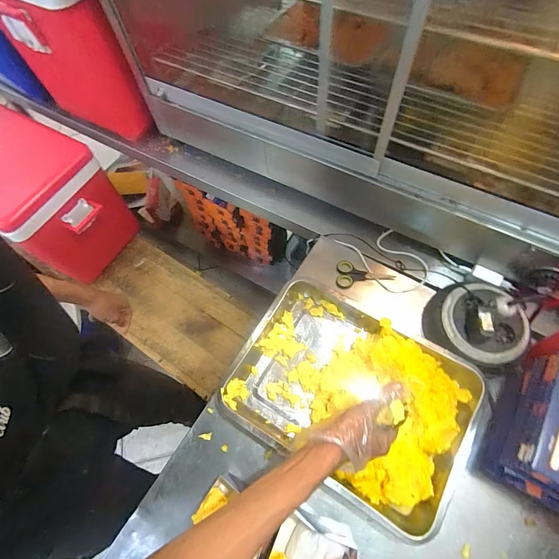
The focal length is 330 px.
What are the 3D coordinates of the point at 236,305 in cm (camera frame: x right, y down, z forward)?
(-14.2, 8.7, 109.6)

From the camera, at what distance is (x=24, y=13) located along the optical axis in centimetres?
65.3

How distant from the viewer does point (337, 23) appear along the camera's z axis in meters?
0.65

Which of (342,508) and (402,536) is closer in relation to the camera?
(402,536)

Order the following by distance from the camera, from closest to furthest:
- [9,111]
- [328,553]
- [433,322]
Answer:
[328,553] → [433,322] → [9,111]

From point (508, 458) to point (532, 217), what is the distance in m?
0.36

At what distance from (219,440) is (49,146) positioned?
0.96 m

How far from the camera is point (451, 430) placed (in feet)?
1.71

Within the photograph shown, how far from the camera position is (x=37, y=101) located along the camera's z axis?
3.233ft

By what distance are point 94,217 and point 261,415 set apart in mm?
771

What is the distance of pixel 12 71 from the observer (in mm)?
918

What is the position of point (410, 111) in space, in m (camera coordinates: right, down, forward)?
(0.231, -0.296, 0.582)

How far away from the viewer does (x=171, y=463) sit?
0.56 meters

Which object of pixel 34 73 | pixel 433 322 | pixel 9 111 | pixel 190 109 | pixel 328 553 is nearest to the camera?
pixel 328 553

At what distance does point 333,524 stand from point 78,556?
42.9 cm

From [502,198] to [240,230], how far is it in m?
0.93

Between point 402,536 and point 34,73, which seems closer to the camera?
point 402,536

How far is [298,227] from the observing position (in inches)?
30.04

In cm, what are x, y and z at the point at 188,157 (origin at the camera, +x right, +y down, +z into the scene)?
(-24.4, -32.6, 88.4)

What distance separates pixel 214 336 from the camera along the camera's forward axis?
105.4 centimetres

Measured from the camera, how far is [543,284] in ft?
1.85

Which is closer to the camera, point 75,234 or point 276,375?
point 276,375

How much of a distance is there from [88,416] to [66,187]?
76.9 centimetres
